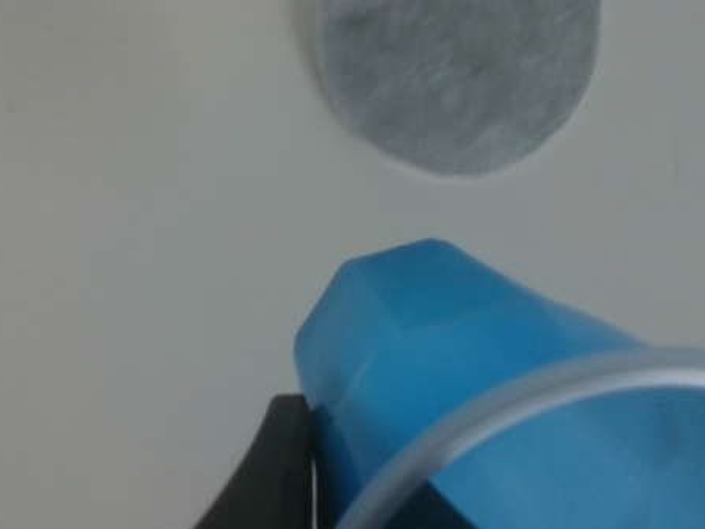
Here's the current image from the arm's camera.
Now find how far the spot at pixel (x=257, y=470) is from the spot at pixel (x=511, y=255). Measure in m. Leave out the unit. 0.167
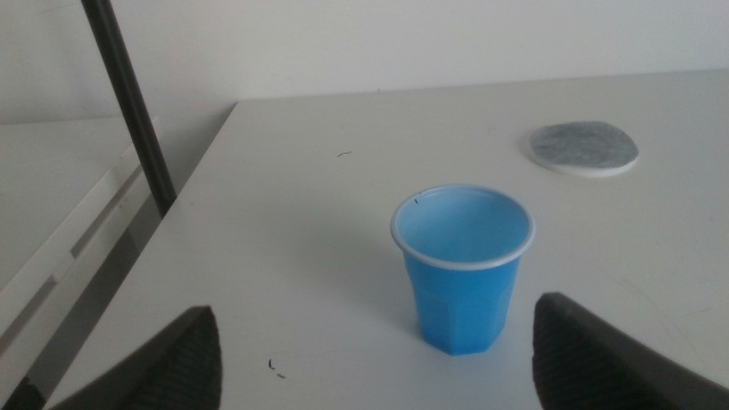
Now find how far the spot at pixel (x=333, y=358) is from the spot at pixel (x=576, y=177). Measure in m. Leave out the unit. 0.264
